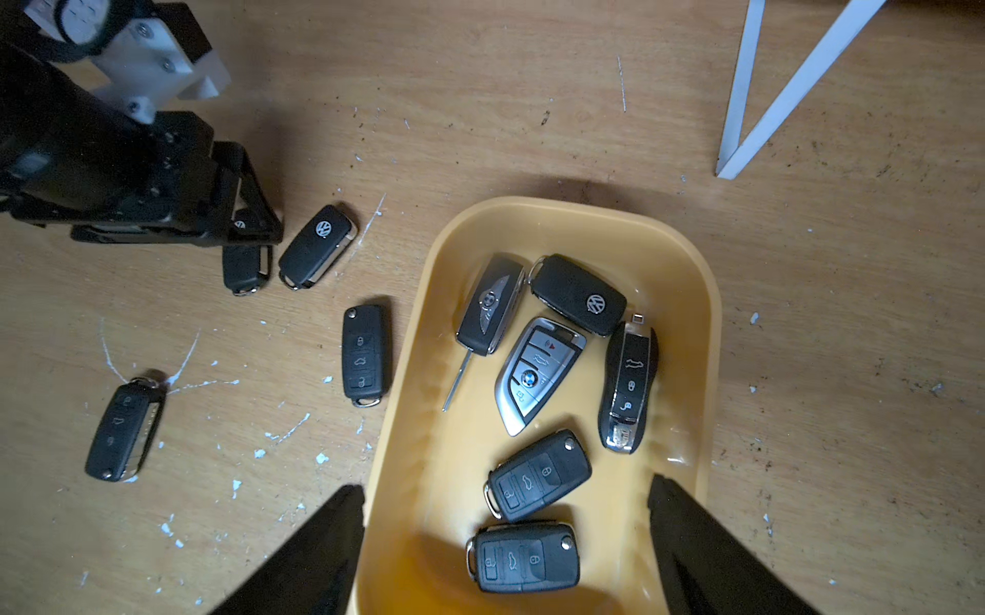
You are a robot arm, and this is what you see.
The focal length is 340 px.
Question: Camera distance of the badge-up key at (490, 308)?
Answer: 24.2 cm.

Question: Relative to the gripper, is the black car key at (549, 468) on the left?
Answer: No.

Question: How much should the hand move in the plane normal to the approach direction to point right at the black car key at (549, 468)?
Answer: 3.0 cm right, 9.5 cm down.

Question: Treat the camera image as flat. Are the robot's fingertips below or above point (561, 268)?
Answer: Below.

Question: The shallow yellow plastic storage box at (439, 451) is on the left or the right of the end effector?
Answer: Left.

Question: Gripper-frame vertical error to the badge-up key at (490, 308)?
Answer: 2.3 cm down.

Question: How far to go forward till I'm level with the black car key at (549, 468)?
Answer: 8.9 cm.

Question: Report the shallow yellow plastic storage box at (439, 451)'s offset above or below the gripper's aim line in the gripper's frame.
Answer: 10.8 cm down.

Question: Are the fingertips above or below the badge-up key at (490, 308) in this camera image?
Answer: Below.

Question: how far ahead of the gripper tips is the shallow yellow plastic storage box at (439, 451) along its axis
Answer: 11.1 cm.

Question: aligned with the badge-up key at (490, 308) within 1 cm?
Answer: No.

